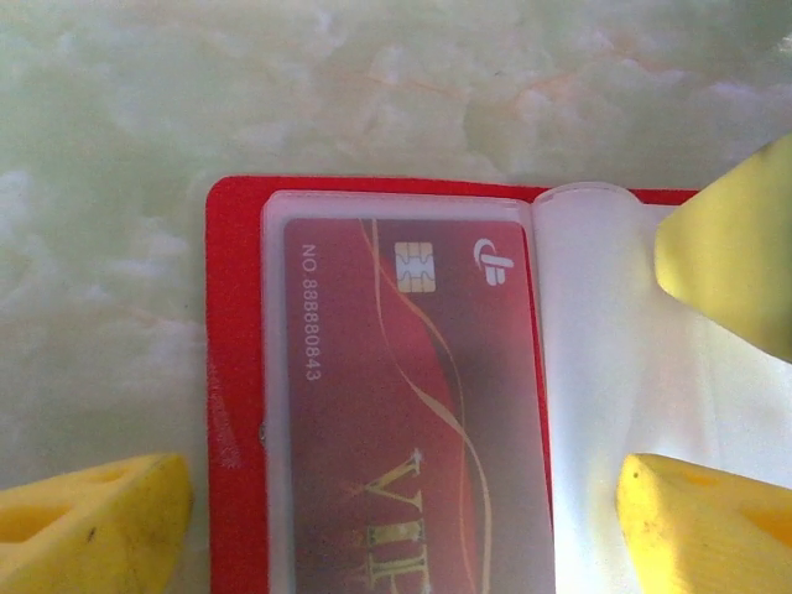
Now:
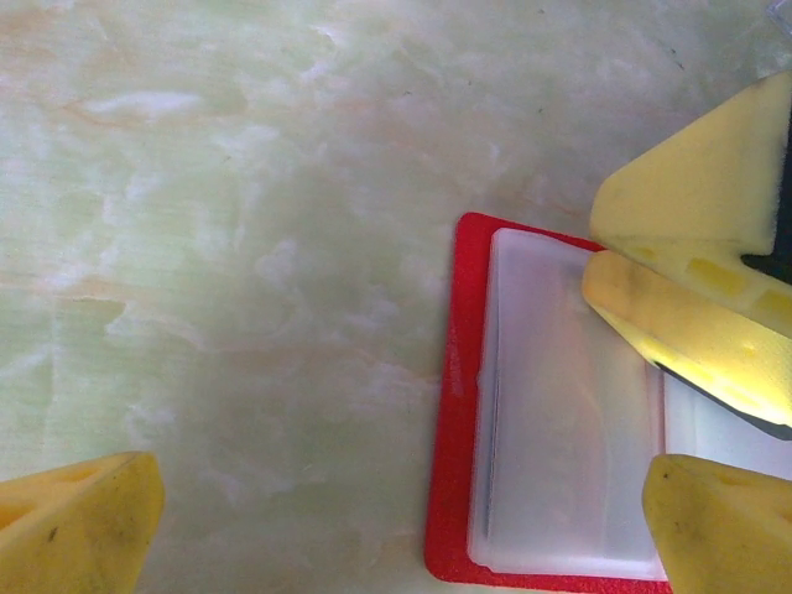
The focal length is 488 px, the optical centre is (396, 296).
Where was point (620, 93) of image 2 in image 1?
out of view
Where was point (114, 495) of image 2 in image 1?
on the gripper
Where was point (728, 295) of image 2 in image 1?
moved
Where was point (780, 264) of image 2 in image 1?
moved
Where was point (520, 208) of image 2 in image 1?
[363, 91]
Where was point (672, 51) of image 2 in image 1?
out of view
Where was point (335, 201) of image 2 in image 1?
[88, 109]
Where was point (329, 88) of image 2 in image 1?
out of view
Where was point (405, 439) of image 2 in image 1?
[204, 420]
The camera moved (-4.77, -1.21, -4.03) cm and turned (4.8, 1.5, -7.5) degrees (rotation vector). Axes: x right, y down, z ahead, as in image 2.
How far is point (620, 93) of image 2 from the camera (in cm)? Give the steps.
In image 1: out of view, so can't triangulate
Estimated depth ≈ 19.3 cm
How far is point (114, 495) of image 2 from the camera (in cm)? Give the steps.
In image 1: it moves with the camera, so can't triangulate
Estimated depth ≈ 8.1 cm
